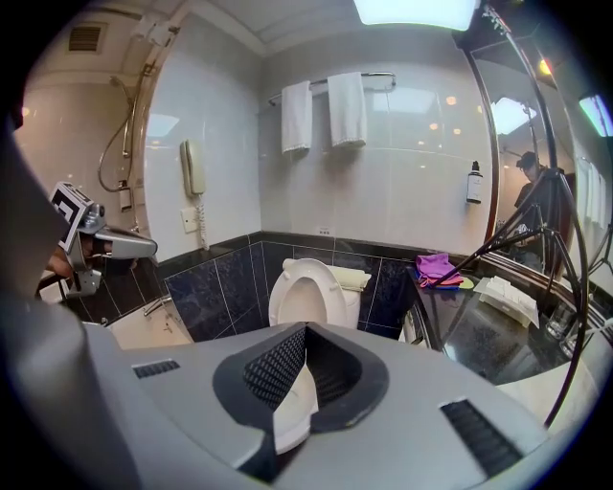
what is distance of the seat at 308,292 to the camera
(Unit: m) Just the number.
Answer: 0.583
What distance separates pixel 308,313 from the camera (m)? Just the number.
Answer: 0.600
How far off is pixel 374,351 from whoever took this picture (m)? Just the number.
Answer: 0.062
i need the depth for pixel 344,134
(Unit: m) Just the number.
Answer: 0.445
